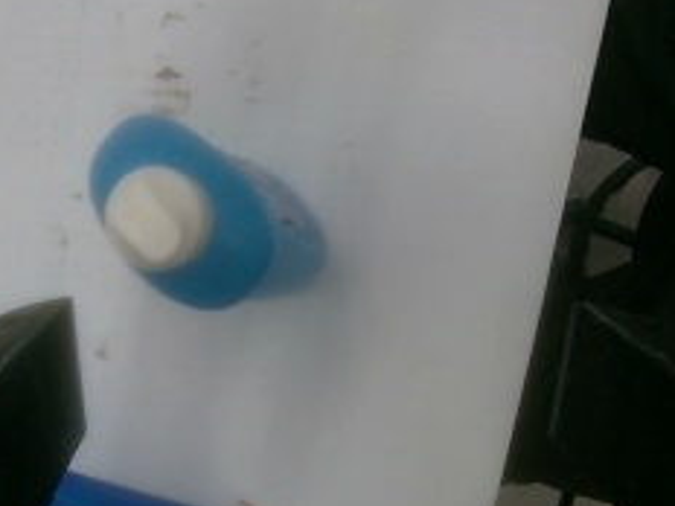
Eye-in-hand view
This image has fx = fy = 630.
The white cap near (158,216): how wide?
about 1.3 in
